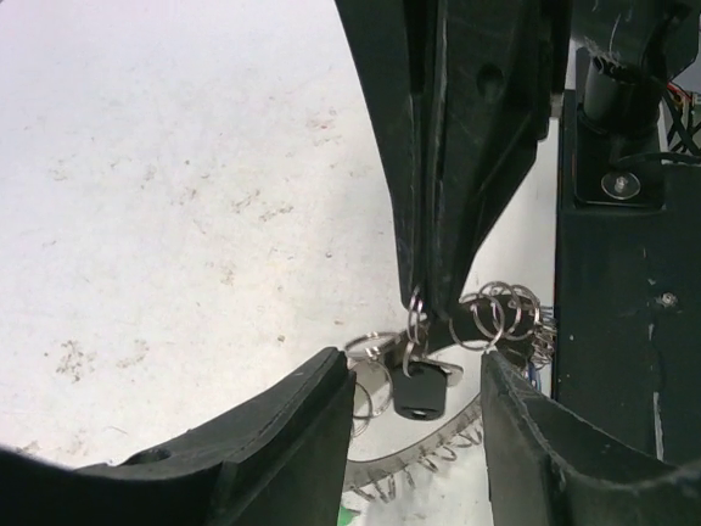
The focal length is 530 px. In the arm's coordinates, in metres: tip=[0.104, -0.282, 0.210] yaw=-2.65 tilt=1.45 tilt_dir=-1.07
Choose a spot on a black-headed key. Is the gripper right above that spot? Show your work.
Black-headed key: pixel (420, 390)
Spot straight below the gripper: (445, 503)
Gap right in the image ≈ -0.003 m
Gap up in the image ≈ 0.011 m
Image right, in the arm's axes = (cos(yaw), sin(yaw)) = (cos(-2.65), sin(-2.65)) = (-0.882, -0.472)
Image up, in the arm's axes = (-sin(yaw), cos(yaw)) = (0.472, -0.882)
Move = gap right · image right + gap up · image up = -0.003 · (-0.882, -0.472) + 0.011 · (0.472, -0.882) = (0.008, -0.008) m
New position = tip + move = (0.104, -0.282) + (0.008, -0.008) = (0.112, -0.290) m
Length of the move = √(0.008² + (-0.008)²) = 0.011 m
Lined up (within 0.02 m)? 0.011 < 0.02, so yes
